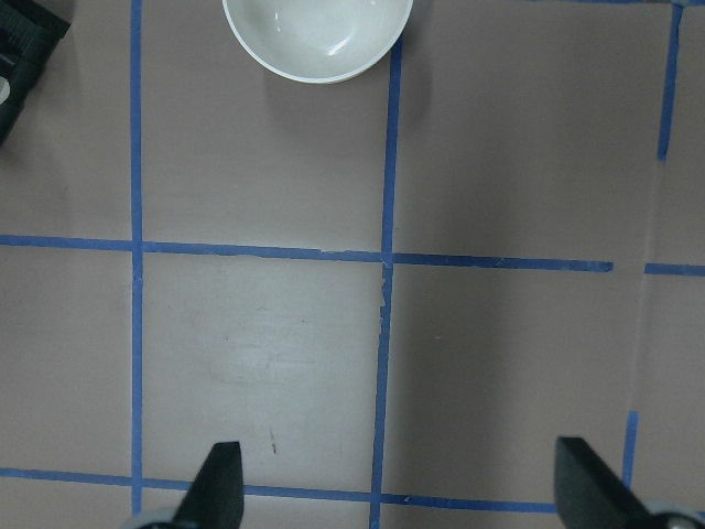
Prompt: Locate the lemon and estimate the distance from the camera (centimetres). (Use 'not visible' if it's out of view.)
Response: not visible

